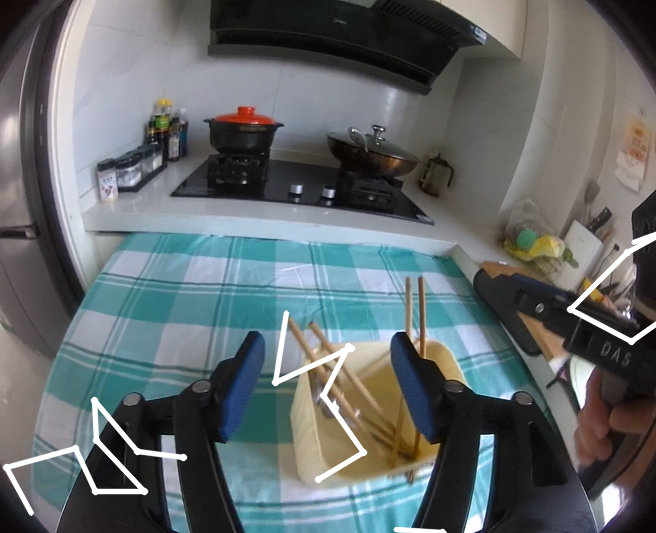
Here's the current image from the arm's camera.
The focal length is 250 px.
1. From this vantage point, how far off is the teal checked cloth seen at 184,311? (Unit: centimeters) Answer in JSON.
{"estimate_cm": 36.1}
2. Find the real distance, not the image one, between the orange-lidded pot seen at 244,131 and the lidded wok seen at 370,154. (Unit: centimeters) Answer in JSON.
{"estimate_cm": 36.1}
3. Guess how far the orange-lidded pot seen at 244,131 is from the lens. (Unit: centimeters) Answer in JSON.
{"estimate_cm": 60.4}
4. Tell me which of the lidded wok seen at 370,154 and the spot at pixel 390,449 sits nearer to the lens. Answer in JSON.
{"estimate": "spot at pixel 390,449"}
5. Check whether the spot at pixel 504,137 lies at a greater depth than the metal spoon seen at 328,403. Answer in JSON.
{"estimate": true}
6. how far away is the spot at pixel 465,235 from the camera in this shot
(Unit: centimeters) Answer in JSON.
{"estimate_cm": 73.0}
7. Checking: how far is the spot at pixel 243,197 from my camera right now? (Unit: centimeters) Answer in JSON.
{"estimate_cm": 59.7}
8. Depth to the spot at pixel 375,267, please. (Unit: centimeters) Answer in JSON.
{"estimate_cm": 56.9}
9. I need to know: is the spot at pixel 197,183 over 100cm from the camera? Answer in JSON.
{"estimate": false}
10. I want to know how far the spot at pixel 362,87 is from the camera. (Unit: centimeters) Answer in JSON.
{"estimate_cm": 84.1}
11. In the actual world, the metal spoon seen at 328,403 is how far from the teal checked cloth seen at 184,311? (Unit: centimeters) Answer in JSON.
{"estimate_cm": 27.8}
